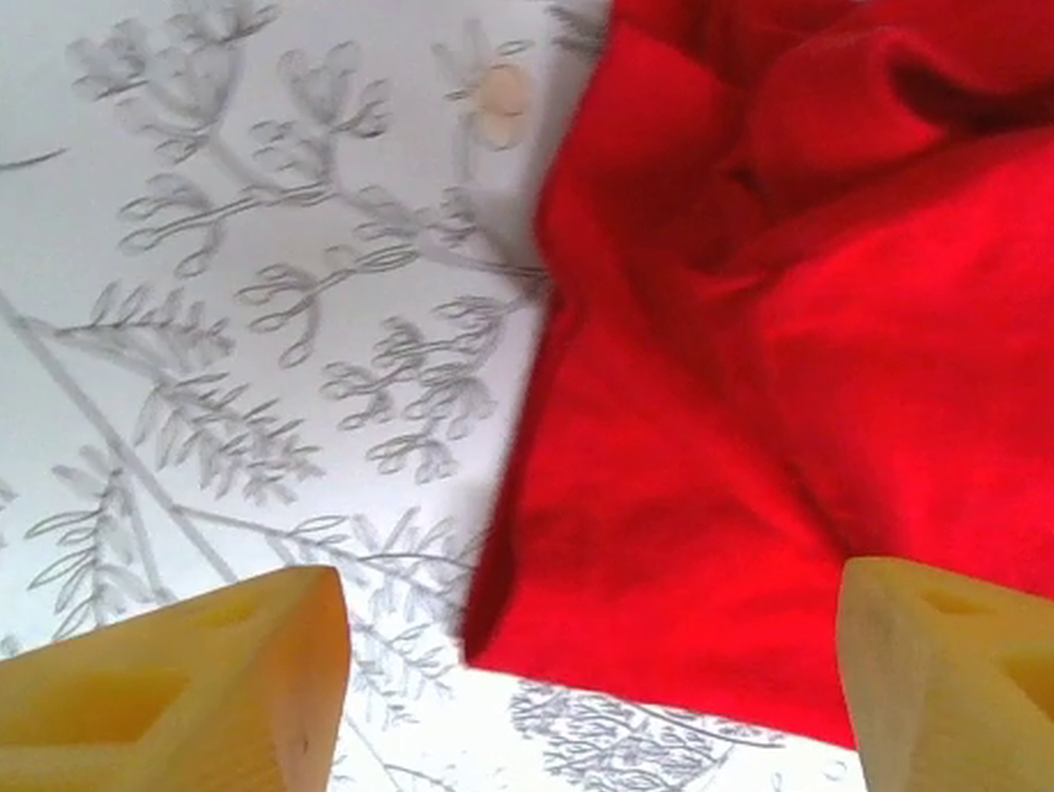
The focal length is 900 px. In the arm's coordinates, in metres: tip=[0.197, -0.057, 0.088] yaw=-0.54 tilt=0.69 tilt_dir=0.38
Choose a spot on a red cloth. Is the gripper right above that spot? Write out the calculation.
Red cloth: at (928, 265)
Going straight down, the gripper lands at: (395, 490)
Error right in the image ~ 0.070 m
Error up in the image ~ 0.039 m
Image right, in the arm's axes = (cos(yaw), sin(yaw)) = (cos(-0.54), sin(-0.54)) = (0.858, -0.514)
Image up, in the arm's axes = (-sin(yaw), cos(yaw)) = (0.514, 0.858)
Move = error right * image right + error up * image up = 0.070 * (0.858, -0.514) + 0.039 * (0.514, 0.858) = (0.080, -0.003) m
Goal = tip + move = (0.197, -0.057) + (0.080, -0.003) = (0.277, -0.060) m
Length of the move = sqrt(0.080**2 + (-0.003)**2) = 0.080 m
Lined up (within 0.02 m)? 0.080 >= 0.02, so no
